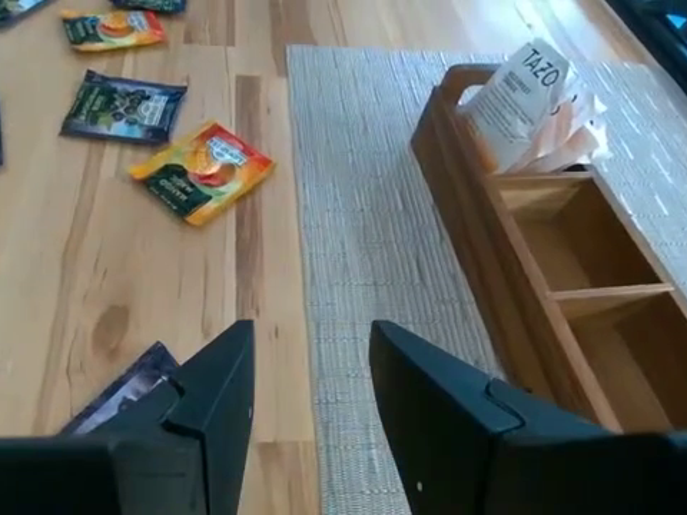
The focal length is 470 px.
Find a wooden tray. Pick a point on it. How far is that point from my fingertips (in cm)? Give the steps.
Where the fingertips would meet: pixel (322, 337), depth ≈ 10.9 cm
Wooden tray: pixel (606, 345), depth ≈ 25.5 cm
Ahead = object depth - fingertip depth = 25.5 - 10.9 = 14.6 cm
Right of the fingertips ≈ 17.0 cm
Down from the fingertips ≈ 3.0 cm
Total distance = √(ahead² + right² + down²) = √(14.6² + 17.0² + 3.0²) = 22.6 cm
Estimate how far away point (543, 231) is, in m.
0.29
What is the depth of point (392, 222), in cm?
30.0
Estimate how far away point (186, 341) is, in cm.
24.2
